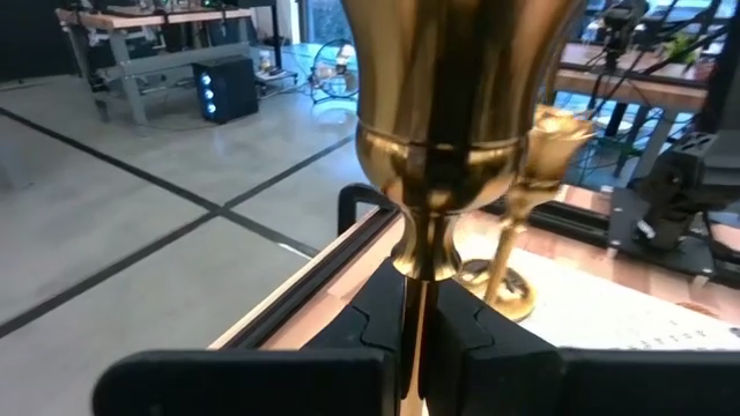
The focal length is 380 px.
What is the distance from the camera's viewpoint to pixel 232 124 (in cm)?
359.1

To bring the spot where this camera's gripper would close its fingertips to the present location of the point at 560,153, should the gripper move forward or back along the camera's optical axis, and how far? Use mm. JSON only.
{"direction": "forward", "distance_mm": 26}

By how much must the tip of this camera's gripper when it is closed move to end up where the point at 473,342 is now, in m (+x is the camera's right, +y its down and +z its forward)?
(0.006, 0.002, -0.049)

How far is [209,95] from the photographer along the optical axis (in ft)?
11.47

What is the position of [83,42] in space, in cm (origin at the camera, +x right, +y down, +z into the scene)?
(-236.1, -139.2, 302.3)

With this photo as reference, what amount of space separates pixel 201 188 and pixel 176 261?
768 millimetres

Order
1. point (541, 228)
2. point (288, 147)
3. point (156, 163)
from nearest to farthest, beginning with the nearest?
point (541, 228) < point (156, 163) < point (288, 147)

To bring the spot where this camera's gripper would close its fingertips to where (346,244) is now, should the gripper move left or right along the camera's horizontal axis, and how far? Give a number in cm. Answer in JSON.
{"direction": "left", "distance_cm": 5.0}

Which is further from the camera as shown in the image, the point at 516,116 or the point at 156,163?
the point at 156,163

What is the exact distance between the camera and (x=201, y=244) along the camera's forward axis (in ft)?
6.65

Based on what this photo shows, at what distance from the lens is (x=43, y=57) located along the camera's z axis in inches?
155.12

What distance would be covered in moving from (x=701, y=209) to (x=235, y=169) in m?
2.77

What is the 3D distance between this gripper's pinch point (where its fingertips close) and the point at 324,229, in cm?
211.9

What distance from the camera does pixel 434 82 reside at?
2.45 inches

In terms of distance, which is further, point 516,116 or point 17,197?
point 17,197

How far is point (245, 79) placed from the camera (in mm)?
3686

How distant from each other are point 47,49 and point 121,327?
4.06 metres

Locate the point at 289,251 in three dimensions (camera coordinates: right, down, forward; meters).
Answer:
(-0.449, 0.209, 2.020)

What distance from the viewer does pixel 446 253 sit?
0.08 meters

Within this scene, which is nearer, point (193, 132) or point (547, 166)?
point (547, 166)

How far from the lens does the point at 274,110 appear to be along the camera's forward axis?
4038mm

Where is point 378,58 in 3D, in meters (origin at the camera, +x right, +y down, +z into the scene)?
(0.001, -0.027, 0.065)

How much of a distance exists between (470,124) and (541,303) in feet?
0.89

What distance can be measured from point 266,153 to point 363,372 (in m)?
3.22

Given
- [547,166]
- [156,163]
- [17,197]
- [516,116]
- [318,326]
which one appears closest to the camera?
[516,116]

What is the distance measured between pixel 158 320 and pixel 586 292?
5.606 feet

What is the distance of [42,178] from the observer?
8.252ft
